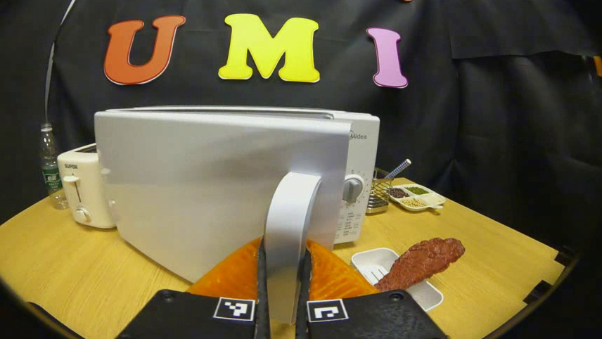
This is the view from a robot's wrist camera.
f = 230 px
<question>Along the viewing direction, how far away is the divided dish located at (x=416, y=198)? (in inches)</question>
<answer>20.6 inches</answer>
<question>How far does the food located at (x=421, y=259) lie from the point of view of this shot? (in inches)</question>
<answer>8.2 inches</answer>
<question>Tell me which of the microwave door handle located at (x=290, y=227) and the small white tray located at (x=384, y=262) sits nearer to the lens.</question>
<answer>The microwave door handle</answer>
